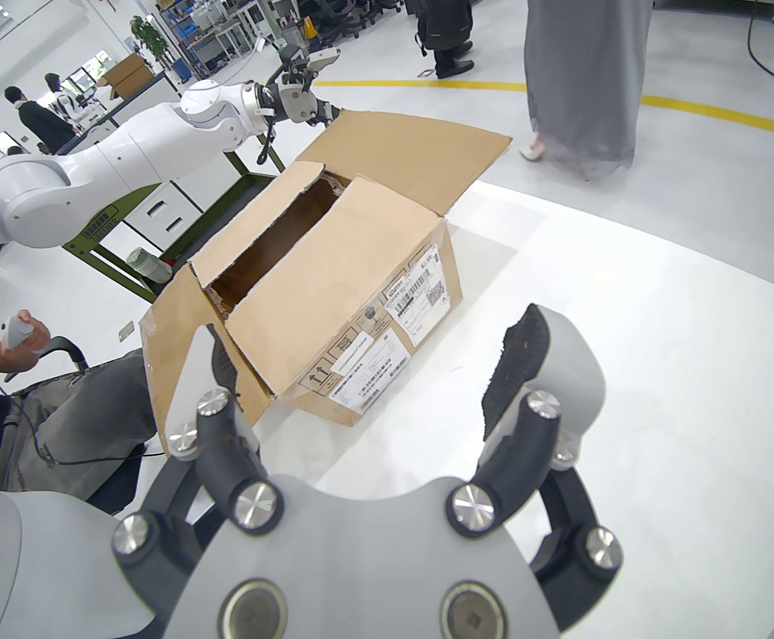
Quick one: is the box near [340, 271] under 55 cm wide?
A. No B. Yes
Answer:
B
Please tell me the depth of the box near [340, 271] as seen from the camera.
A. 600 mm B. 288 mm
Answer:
B
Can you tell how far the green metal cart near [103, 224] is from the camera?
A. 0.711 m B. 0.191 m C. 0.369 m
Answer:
A
